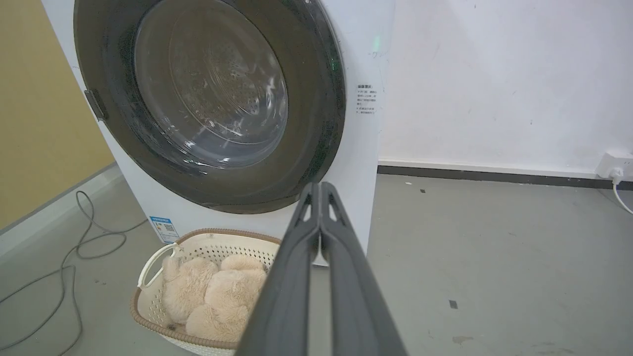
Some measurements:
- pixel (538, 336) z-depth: 49.2 cm
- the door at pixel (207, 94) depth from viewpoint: 47.9 cm
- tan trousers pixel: tan trousers not visible
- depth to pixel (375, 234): 76.9 cm
